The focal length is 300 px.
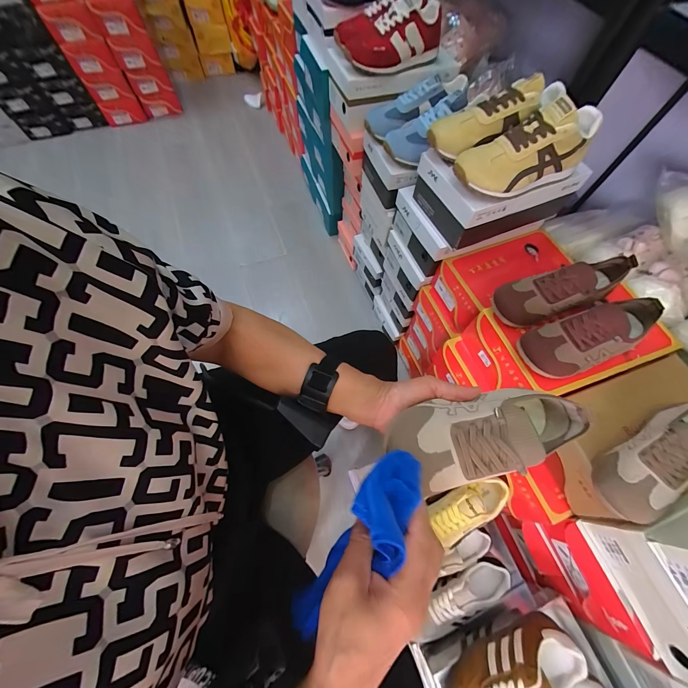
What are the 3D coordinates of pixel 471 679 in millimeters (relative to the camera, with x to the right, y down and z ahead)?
(206, 543, 478)

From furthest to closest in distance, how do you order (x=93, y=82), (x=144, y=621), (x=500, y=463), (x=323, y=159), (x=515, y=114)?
(x=93, y=82), (x=323, y=159), (x=515, y=114), (x=500, y=463), (x=144, y=621)

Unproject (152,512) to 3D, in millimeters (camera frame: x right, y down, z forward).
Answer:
(-130, 115, 202)

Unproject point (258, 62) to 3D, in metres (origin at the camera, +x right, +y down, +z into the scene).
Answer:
(-0.441, -1.443, 1.516)

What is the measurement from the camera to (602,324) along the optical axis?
447 mm

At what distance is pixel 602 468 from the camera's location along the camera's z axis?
425mm

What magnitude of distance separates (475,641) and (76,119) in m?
2.402

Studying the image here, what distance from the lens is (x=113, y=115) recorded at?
1.474m

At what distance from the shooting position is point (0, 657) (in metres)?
0.138

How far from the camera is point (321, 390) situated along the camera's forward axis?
34.0 cm

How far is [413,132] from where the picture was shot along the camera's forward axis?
2.121 feet

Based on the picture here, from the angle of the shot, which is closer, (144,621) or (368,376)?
(144,621)

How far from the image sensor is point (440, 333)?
0.717 meters

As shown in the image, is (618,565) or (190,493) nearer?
(190,493)

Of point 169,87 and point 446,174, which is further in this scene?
point 169,87

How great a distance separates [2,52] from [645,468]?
2337 millimetres

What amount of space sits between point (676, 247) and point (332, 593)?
31.29 inches

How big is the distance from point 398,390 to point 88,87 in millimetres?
2008

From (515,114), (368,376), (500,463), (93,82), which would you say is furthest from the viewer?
(93,82)

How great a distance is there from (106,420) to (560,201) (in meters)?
0.796

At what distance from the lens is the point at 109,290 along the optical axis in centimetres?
17.2

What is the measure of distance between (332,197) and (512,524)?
1.212m

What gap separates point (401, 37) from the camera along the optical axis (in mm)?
603
